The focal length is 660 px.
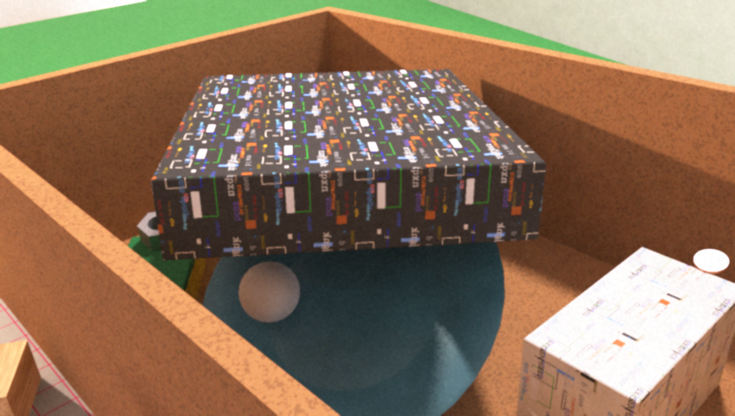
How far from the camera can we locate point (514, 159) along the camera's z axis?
373mm

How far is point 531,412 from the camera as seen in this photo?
38.2cm

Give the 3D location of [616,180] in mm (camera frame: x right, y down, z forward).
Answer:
(200, -22, 526)

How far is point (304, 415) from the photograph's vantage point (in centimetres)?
20.4

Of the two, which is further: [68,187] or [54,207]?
[68,187]

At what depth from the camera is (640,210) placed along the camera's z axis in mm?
520

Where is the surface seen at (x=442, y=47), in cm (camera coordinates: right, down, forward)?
(7.0, -14.9, 60.8)

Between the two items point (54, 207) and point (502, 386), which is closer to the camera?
point (54, 207)

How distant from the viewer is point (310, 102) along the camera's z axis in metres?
0.49

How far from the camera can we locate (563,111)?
0.54 meters

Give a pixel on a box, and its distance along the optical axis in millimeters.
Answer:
[341, 166], 364 millimeters

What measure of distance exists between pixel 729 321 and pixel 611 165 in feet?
0.55

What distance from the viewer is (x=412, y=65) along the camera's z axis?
644 millimetres

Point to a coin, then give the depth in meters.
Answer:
(711, 261), 0.415 meters

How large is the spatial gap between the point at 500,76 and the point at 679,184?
17.3 cm

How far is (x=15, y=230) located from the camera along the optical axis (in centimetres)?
40.2

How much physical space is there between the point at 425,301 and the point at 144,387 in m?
0.20

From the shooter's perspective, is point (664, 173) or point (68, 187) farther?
point (68, 187)

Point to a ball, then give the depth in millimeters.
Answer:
[269,291], 444 millimeters

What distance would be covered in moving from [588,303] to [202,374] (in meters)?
0.24
